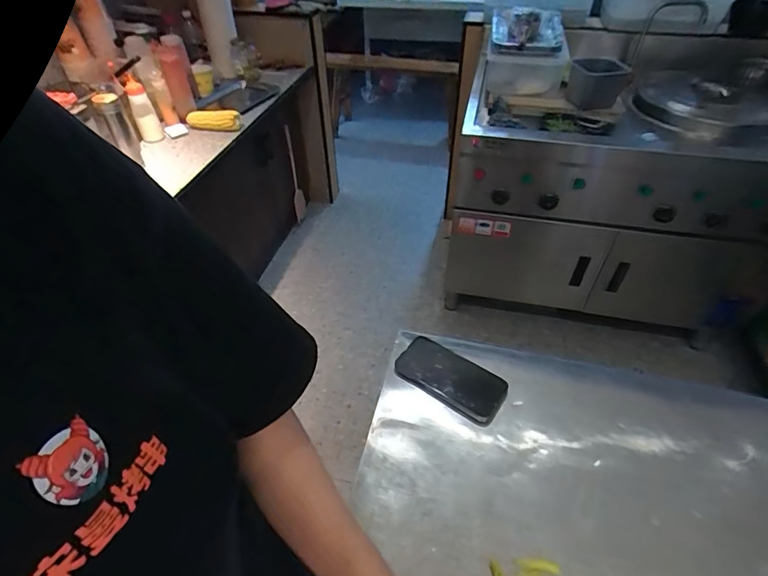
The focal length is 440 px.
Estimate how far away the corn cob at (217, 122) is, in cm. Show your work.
Opposite edges: (185, 120), (242, 120)
True span across the line of sight ≈ 19.1 cm
Span in the image = 242 - 185 = 57 px
Distance = focal length * true span / span in the image = 440 * 19.1 / 57 = 147.4 cm
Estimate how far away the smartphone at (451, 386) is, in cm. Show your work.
Opposite edges: (402, 352), (500, 408)
True span across the line of sight ≈ 16.5 cm
Span in the image = sqrt((500 - 402)^2 + (408 - 352)^2) = 113 px
Distance = focal length * true span / span in the image = 440 * 16.5 / 113 = 64.2 cm
